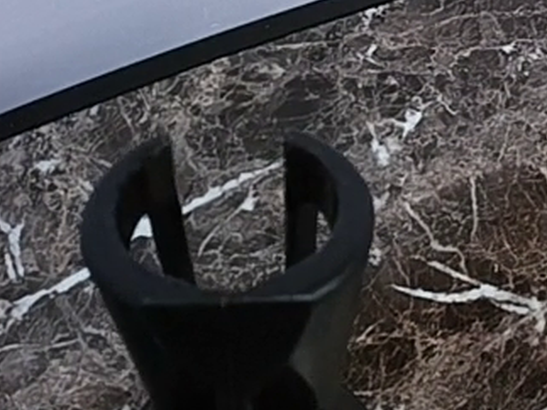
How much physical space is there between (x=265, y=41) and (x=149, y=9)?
2.98 inches

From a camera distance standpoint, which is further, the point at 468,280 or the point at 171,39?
the point at 171,39

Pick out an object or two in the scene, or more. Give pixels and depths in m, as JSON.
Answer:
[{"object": "empty black stand", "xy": [229, 268], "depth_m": 0.283}]

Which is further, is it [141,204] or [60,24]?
[60,24]

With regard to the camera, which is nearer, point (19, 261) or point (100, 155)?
point (19, 261)

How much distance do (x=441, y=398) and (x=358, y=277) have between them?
0.206 meters

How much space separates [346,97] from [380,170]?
0.050m

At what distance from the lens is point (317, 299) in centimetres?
7.1

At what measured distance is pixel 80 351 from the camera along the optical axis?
26.2 cm

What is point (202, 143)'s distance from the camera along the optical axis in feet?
1.030

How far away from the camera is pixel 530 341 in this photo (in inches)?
10.46

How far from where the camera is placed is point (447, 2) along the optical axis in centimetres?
36.6

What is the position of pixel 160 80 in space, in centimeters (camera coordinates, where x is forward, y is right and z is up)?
(33.8, -6.8, 7.4)

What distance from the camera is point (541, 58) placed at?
0.346 meters

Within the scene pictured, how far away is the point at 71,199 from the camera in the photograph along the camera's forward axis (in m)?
0.297

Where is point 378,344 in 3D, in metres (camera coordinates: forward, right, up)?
(0.266, 0.049, -0.066)

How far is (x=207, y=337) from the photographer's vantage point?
0.237 ft
